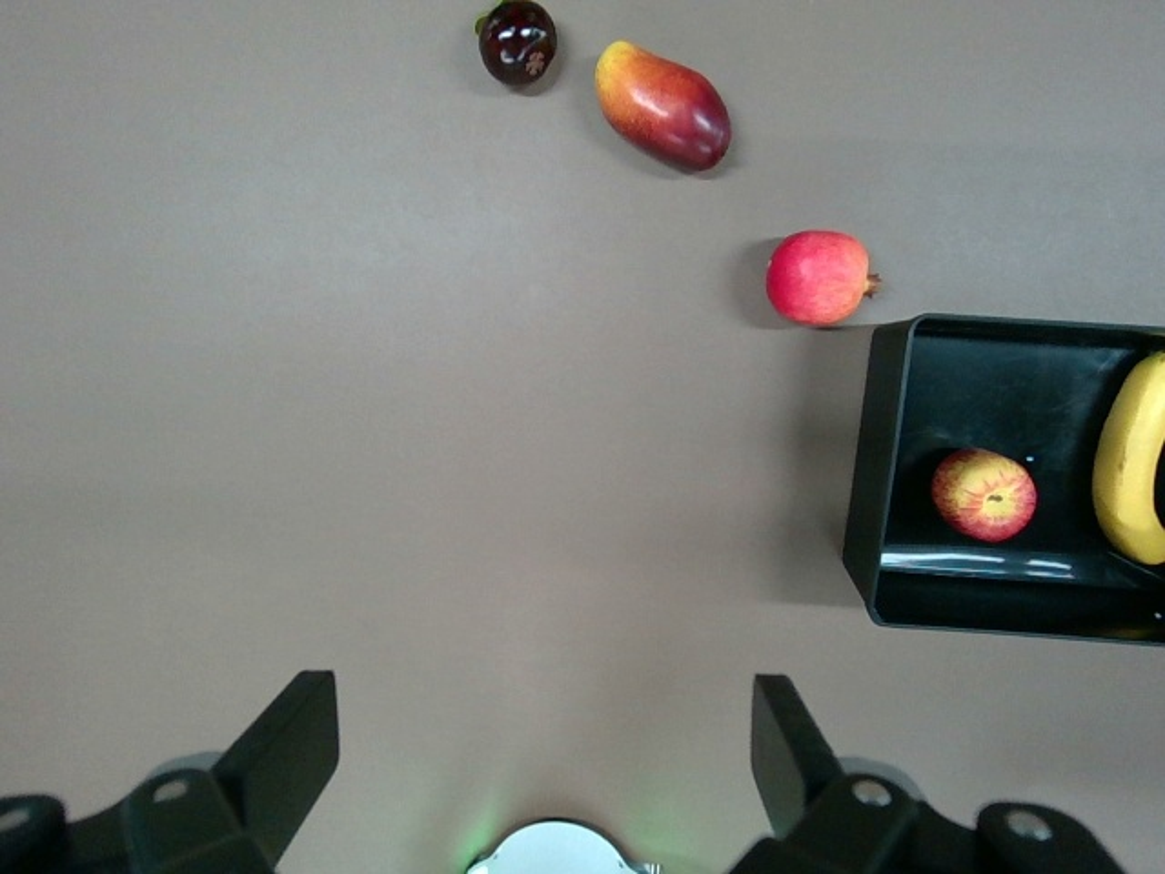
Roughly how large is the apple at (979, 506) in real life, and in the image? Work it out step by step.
Physical size ≈ 7.0 cm
Endpoints: (968, 536), (998, 455)
Size in pixels = √((998 − 968)² + (536 − 455)²) = 86 px
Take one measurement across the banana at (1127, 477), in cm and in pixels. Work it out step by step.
Physical size ≈ 15.3 cm
Endpoints: (1127, 376), (1127, 556)
Size in pixels = 556 − 376 = 180 px
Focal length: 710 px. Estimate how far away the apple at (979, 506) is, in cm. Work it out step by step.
Distance from the camera = focal length × physical size / size in pixels = 710 × 7.0 / 86 = 57.8 cm
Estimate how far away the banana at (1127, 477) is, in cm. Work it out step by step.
Distance from the camera = focal length × physical size / size in pixels = 710 × 15.3 / 180 = 60.4 cm
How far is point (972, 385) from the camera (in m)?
0.61
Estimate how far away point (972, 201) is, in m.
0.58
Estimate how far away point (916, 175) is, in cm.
58.1
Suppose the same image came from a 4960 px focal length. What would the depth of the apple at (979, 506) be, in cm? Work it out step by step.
Distance from the camera = focal length × physical size / size in pixels = 4960 × 7.0 / 86 = 403.7 cm
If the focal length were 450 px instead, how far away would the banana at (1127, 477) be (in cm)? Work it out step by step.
Distance from the camera = focal length × physical size / size in pixels = 450 × 15.3 / 180 = 38.2 cm
